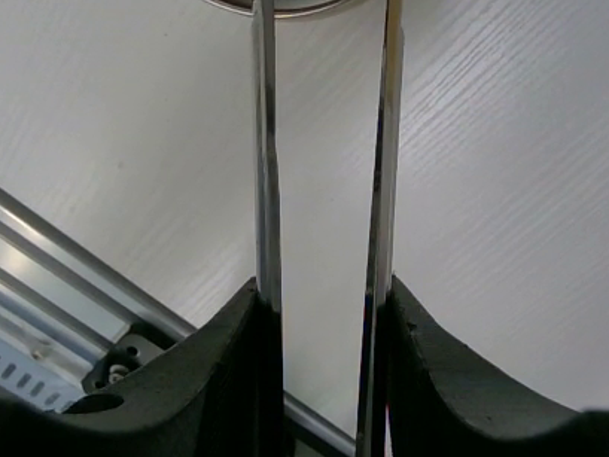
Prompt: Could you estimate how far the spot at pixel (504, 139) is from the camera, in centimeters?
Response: It's roughly 25 centimeters from the lens.

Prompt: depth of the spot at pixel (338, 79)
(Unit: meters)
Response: It's about 0.25 meters away.

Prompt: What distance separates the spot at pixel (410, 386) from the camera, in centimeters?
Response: The camera is 8 centimeters from the spot at pixel (410, 386).

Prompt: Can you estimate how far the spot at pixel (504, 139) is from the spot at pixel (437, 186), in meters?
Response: Roughly 0.04 meters.

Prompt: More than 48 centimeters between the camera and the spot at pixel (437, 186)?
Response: No.

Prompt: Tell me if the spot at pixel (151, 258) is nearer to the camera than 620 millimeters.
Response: Yes.

